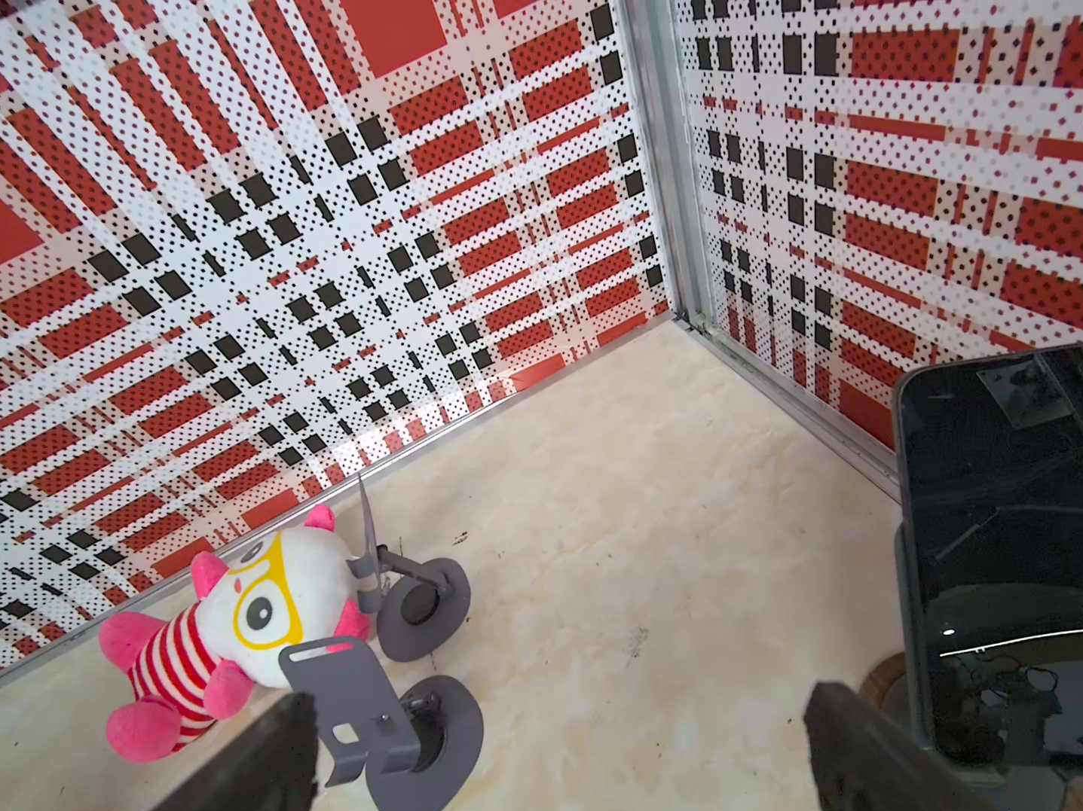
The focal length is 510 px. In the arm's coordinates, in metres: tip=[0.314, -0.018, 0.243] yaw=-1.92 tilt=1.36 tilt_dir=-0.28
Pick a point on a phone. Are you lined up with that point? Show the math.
Phone: pixel (1020, 549)
Spot straight below the gripper: below the picture
Error right in the picture ≈ 0.144 m
Error up in the picture ≈ 0.077 m
Picture right, in the arm's axes = (cos(yaw), sin(yaw)) = (cos(-1.92), sin(-1.92)) = (-0.342, -0.940)
Picture up, in the arm's axes = (-sin(yaw), cos(yaw)) = (0.940, -0.342)
Move = error right · picture right + error up · picture up = 0.144 · (-0.342, -0.940) + 0.077 · (0.940, -0.342) = (0.023, -0.162) m
Goal = tip + move = (0.314, -0.018) + (0.023, -0.162) = (0.337, -0.180) m
Distance to move = √(0.023² + (-0.162)²) = 0.164 m
Lined up (within 0.02 m)? 0.164 ≥ 0.02, so no
